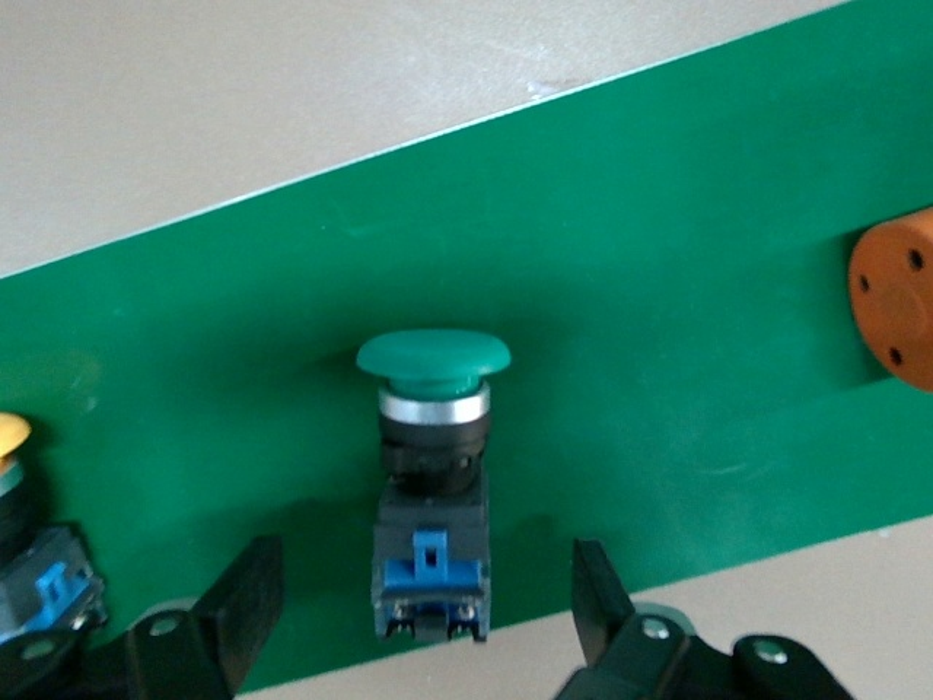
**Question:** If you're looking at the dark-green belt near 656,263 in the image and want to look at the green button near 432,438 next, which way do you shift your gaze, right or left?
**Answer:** left

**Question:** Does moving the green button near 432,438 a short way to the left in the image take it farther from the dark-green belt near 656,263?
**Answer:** yes

